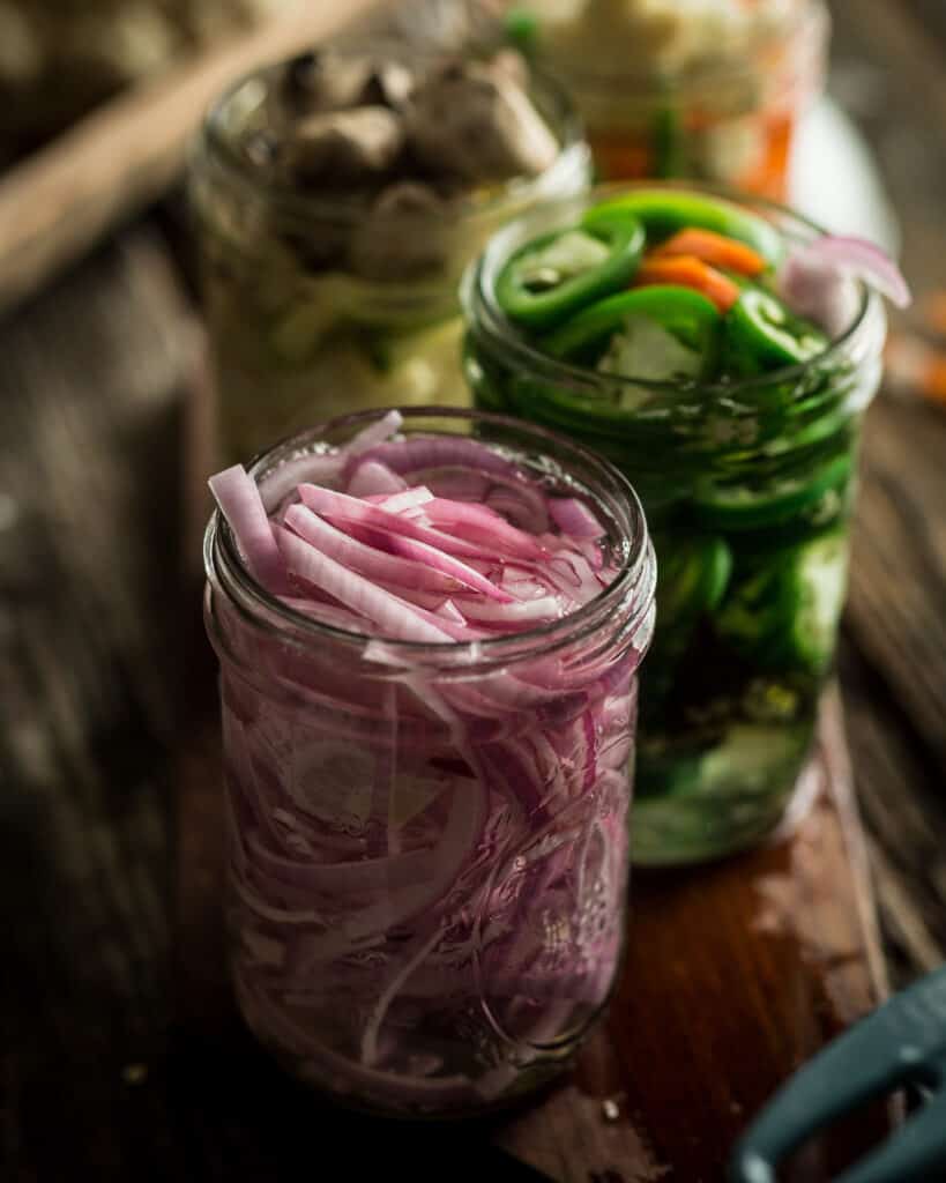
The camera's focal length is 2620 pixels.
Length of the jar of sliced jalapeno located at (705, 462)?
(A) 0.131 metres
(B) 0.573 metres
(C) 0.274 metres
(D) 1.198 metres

(A)

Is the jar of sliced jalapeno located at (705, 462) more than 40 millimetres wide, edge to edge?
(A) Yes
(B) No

(A)

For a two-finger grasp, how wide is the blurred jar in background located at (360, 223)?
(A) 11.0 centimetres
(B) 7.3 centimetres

(B)

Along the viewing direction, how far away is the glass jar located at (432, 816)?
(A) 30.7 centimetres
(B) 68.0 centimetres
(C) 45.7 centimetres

(C)

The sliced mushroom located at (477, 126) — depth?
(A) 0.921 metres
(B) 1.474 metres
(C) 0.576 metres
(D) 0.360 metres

(C)

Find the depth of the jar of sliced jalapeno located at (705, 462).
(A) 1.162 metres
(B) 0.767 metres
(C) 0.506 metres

(C)

